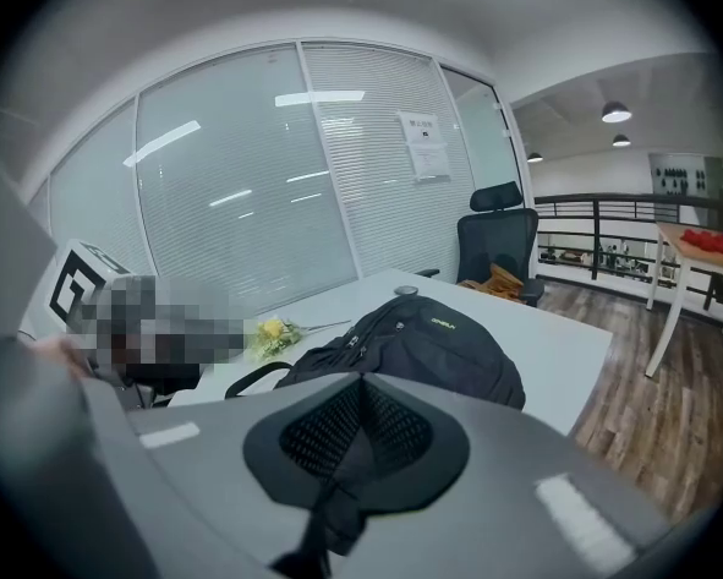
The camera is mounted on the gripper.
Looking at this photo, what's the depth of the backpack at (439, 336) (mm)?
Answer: 302 millimeters.
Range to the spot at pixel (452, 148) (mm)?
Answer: 1081 millimeters.
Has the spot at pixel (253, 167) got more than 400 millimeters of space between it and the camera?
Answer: Yes.
